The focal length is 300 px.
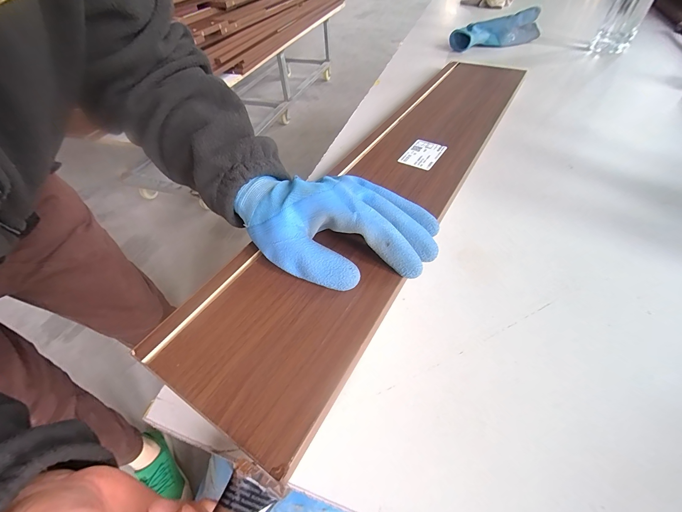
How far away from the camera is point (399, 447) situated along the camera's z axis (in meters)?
0.180

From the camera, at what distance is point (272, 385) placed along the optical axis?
19.1 centimetres

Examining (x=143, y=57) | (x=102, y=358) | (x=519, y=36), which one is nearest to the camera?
(x=143, y=57)

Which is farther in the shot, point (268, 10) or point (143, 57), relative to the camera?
point (268, 10)

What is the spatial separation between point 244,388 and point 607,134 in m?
0.532

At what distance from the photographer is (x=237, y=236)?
147.2 centimetres

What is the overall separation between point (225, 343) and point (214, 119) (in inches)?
7.67

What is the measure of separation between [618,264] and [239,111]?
0.376 m

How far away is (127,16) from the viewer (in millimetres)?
229

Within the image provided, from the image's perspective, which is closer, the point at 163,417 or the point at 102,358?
the point at 163,417

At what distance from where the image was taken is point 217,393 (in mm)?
189

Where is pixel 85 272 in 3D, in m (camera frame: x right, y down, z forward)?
(-0.430, 0.028, 0.499)

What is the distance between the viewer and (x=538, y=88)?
0.621m

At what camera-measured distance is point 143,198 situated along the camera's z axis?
1608 mm

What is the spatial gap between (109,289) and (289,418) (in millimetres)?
520

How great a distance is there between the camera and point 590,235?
0.968 ft

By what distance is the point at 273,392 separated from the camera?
18.8 cm

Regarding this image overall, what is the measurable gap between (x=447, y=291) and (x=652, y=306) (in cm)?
15.6

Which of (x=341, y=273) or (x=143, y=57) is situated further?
(x=143, y=57)

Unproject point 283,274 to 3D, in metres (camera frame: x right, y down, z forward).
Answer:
(-0.048, 0.015, 0.248)

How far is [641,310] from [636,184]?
0.201 m

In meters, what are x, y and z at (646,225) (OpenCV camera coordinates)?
(0.305, -0.030, 0.295)

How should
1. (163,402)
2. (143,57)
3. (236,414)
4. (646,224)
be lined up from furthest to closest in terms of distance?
(646,224), (143,57), (163,402), (236,414)
